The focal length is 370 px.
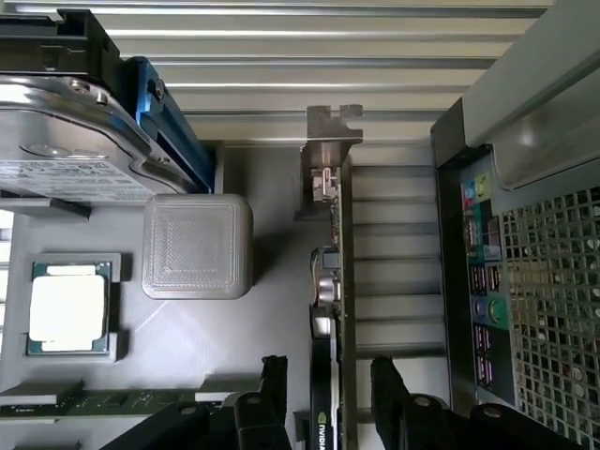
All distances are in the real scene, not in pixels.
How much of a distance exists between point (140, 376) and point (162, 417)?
0.159 metres

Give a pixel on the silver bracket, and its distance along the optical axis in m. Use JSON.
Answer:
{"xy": [330, 141], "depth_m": 0.125}

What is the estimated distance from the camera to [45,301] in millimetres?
215

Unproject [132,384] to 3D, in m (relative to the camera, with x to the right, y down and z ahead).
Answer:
(-0.103, 0.096, 0.225)

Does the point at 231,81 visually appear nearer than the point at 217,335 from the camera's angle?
No

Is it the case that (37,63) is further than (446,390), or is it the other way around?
(446,390)

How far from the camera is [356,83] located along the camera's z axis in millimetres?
261

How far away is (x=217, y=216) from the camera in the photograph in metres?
0.098

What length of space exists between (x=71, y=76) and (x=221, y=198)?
0.160ft

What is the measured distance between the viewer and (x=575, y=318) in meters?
0.145

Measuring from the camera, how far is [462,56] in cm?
26.5

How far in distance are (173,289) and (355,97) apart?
0.209 metres

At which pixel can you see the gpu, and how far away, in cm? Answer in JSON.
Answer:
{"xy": [335, 282], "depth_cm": 16.2}

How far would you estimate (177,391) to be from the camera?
0.224m

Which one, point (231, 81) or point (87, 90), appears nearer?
point (87, 90)

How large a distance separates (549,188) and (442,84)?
0.444 ft

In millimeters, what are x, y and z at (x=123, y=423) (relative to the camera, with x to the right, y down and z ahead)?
(-107, 118, 222)

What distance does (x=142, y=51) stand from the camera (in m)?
0.260

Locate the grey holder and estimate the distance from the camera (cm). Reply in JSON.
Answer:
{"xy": [254, 169], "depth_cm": 24.5}

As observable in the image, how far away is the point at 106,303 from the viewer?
0.220 m
